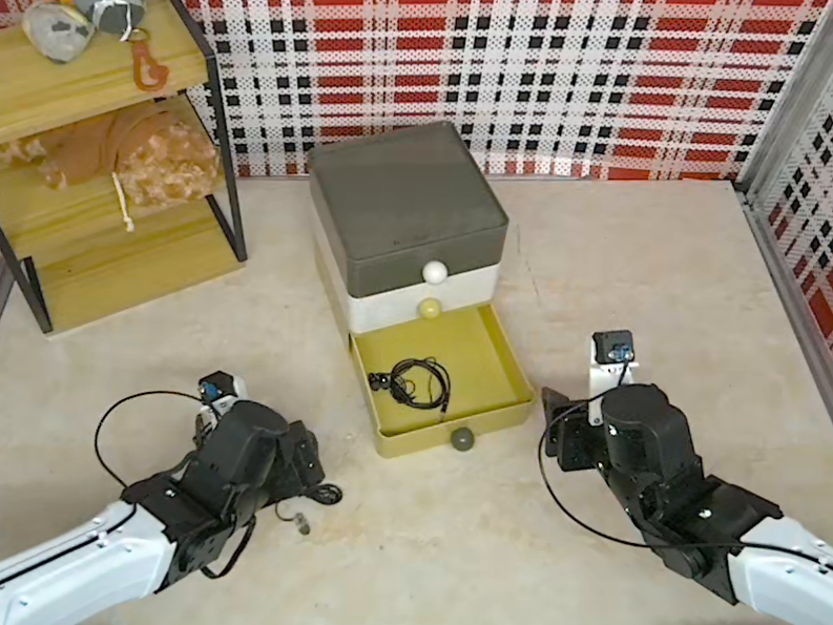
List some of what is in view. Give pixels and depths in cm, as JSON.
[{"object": "white middle drawer", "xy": [477, 288], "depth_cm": 94.1}, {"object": "orange small toy", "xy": [150, 75], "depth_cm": 87.2}, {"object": "tan plush toy", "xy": [161, 153], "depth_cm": 90.0}, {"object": "wooden three-tier shelf", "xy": [102, 180], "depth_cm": 96.7}, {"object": "white grey cap", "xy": [60, 29], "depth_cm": 84.9}]
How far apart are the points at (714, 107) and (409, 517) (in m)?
0.770
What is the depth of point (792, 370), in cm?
102.1
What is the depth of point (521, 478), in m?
0.929
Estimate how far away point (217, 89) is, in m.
0.893
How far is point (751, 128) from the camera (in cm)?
120.4
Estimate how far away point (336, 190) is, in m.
0.934
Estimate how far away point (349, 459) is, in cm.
94.6
